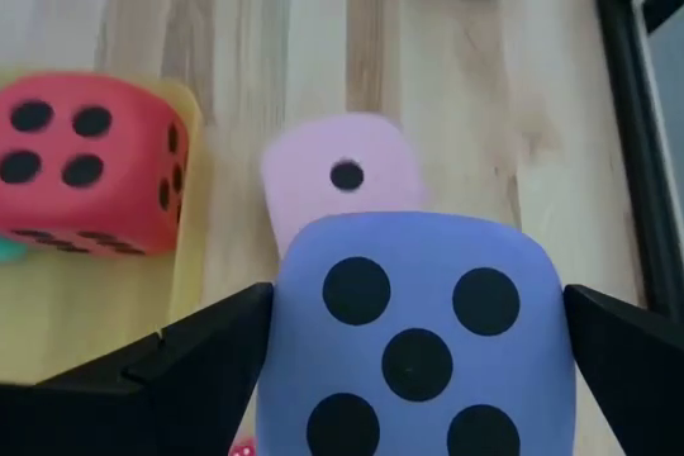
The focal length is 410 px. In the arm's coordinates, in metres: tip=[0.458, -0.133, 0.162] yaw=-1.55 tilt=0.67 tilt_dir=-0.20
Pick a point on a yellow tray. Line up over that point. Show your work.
Yellow tray: pixel (51, 316)
Spot straight below the gripper: (421, 298)
Offset right in the image ≈ -0.180 m
Offset up in the image ≈ 0.005 m, ignoring height (the point only appears below the landing spot because of the viewpoint)
Image right, in the arm's axes = (cos(yaw), sin(yaw)) = (cos(-1.55), sin(-1.55)) = (0.021, -1.000)
Image up, in the arm's axes = (-sin(yaw), cos(yaw)) = (1.000, 0.021)
Move = offset right × image right + offset up × image up = -0.180 × (0.021, -1.000) + 0.005 × (1.000, 0.021) = (0.001, 0.180) m
Goal = tip + move = (0.458, -0.133) + (0.001, 0.180) = (0.459, 0.047) m
Length of the move = √(0.001² + 0.180²) = 0.180 m
Lined up already (within 0.02 m)? 0.180 ≥ 0.02, so no
